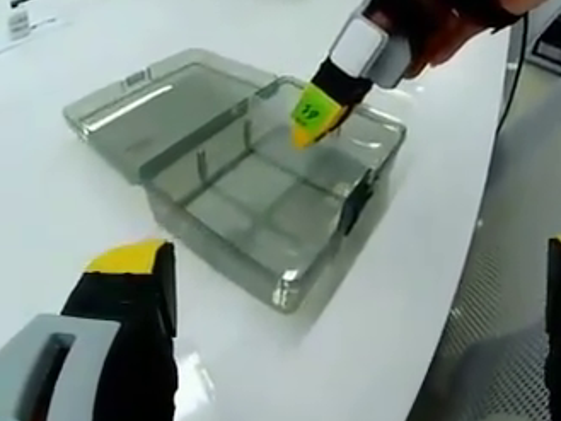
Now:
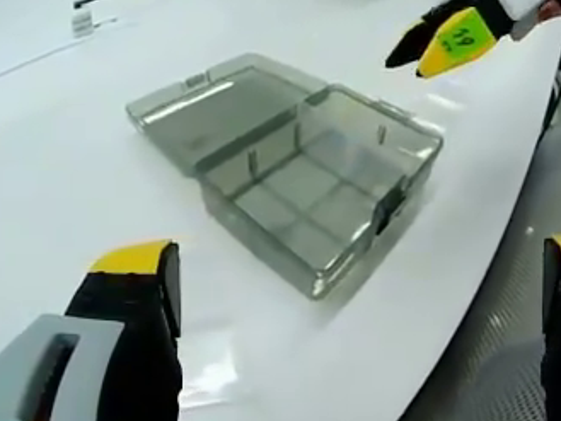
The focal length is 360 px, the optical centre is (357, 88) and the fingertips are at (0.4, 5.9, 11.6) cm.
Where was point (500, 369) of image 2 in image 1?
[473, 365]
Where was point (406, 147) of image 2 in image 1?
[366, 140]
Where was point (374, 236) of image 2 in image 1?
[342, 237]
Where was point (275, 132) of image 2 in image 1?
[224, 130]
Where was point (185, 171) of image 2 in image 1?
[129, 177]
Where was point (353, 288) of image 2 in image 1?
[325, 296]
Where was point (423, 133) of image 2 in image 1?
[384, 124]
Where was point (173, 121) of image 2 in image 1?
[116, 126]
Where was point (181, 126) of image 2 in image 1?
[124, 130]
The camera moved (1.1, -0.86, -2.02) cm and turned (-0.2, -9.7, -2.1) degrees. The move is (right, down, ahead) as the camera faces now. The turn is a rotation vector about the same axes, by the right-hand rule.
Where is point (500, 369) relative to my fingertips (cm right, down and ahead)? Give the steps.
Same point in image 1: (473, 365)
Lens distortion: too large to triangulate
Estimated depth ≈ 15.4 cm
Right of the camera ≈ 8.6 cm
Down from the camera ≈ 16.9 cm
Offset = (right, down, depth) − fingertips = (8.6, 16.9, 15.4) − (0.4, 5.9, 11.6) = (8.2, 11.0, 3.8) cm
Would closing now pinch that exact spot? no
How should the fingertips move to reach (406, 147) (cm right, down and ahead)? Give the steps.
Same point in image 1: (366, 140)
Lens distortion: too large to triangulate
Estimated depth ≈ 30.8 cm
Right of the camera ≈ 4.3 cm
Down from the camera ≈ 5.2 cm
Offset = (right, down, depth) − fingertips = (4.3, 5.2, 30.8) − (0.4, 5.9, 11.6) = (3.9, -0.7, 19.2) cm
Would closing now pinch that exact spot? no
